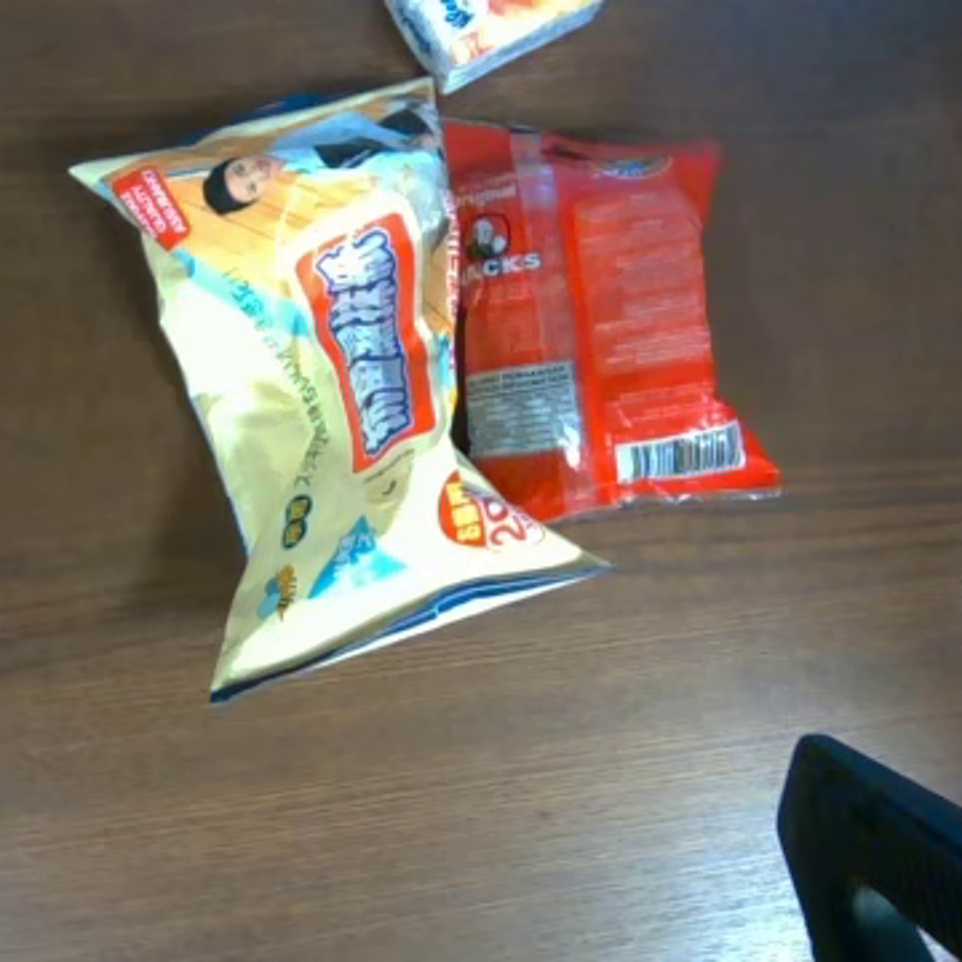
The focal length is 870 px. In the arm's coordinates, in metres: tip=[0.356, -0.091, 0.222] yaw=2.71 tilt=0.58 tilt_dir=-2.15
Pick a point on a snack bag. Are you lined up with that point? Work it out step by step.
Snack bag: pixel (292, 212)
Spot straight below the gripper: (304, 657)
Offset right in the image ≈ -0.007 m
Offset up in the image ≈ 0.143 m
Image right, in the arm's axes = (cos(yaw), sin(yaw)) = (cos(2.71), sin(2.71)) = (-0.908, 0.418)
Image up, in the arm's axes = (-sin(yaw), cos(yaw)) = (-0.418, -0.908)
Move = offset right * image right + offset up * image up = -0.007 * (-0.908, 0.418) + 0.143 * (-0.418, -0.908) = (-0.053, -0.133) m
Target = tip + move = (0.356, -0.091) + (-0.053, -0.133) = (0.303, -0.224) m
Length of the move = sqrt((-0.053)^2 + (-0.133)^2) = 0.143 m
Lined up (within 0.02 m)? 0.143 >= 0.02, so no
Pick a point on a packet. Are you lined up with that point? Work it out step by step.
Packet: pixel (463, 44)
Spot straight below the gripper: (304, 657)
Offset right in the image ≈ 0.057 m
Offset up in the image ≈ 0.225 m
Image right, in the arm's axes = (cos(yaw), sin(yaw)) = (cos(2.71), sin(2.71)) = (-0.908, 0.418)
Image up, in the arm's axes = (-sin(yaw), cos(yaw)) = (-0.418, -0.908)
Move = offset right * image right + offset up * image up = 0.057 * (-0.908, 0.418) + 0.225 * (-0.418, -0.908) = (-0.146, -0.180) m
Target = tip + move = (0.356, -0.091) + (-0.146, -0.180) = (0.210, -0.271) m
Length of the move = sqrt((-0.146)^2 + (-0.180)^2) = 0.232 m
Lined up (within 0.02 m)? 0.232 >= 0.02, so no
